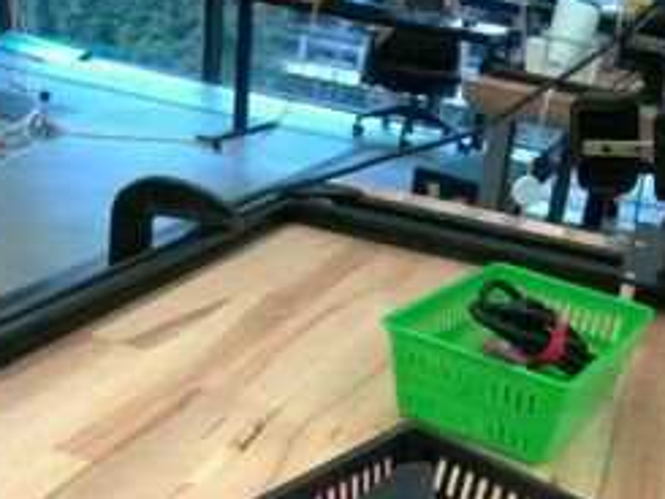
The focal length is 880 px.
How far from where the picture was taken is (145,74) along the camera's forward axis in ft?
16.86

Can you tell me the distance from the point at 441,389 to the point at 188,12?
15.457 ft

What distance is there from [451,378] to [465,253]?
33.7cm

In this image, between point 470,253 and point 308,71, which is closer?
point 470,253

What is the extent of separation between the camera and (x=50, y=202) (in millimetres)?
3778

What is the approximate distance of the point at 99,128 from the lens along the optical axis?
4.79 m

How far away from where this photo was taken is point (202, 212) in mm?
734

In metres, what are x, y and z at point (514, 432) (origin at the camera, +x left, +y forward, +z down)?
(-0.096, 0.448, 0.096)

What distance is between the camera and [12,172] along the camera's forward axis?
13.400 ft

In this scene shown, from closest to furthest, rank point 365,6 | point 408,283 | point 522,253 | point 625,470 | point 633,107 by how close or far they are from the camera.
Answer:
point 625,470, point 633,107, point 408,283, point 522,253, point 365,6

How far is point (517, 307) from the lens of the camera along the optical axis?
47.9 cm

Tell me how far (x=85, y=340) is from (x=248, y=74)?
434.5 cm

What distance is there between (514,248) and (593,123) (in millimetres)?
239

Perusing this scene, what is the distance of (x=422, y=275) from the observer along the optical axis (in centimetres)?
73.3

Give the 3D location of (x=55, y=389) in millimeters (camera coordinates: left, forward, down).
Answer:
(144, 492, 75)

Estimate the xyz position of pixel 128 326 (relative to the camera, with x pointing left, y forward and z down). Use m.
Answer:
(0.124, 0.577, 0.050)

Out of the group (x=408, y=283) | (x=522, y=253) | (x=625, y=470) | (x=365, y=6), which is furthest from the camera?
(x=365, y=6)

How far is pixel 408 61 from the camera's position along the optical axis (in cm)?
411.8

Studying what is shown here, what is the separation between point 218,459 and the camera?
439 millimetres

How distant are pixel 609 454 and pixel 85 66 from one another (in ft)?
16.93

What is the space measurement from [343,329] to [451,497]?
26.2 centimetres

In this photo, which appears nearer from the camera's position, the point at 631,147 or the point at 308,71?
the point at 631,147

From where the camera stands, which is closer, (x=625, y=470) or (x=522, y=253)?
(x=625, y=470)
